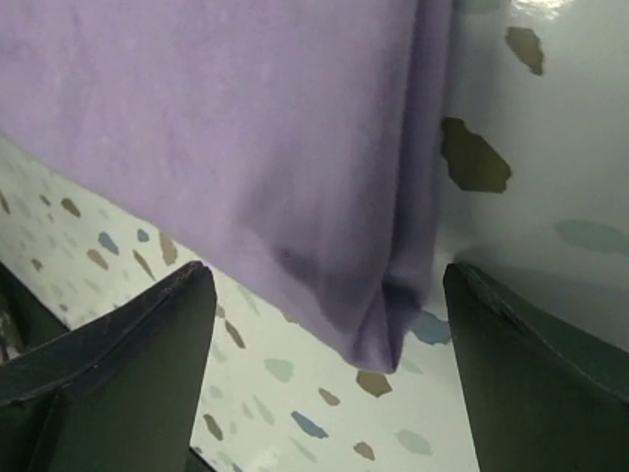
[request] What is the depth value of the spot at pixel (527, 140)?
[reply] about 11.9 centimetres
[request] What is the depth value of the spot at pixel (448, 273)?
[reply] about 14.9 centimetres
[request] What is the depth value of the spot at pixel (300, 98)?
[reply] about 13.7 centimetres
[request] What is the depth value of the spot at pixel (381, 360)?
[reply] about 15.4 centimetres
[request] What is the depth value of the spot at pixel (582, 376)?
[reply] about 7.7 centimetres
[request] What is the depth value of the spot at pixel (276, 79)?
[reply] about 14.0 centimetres
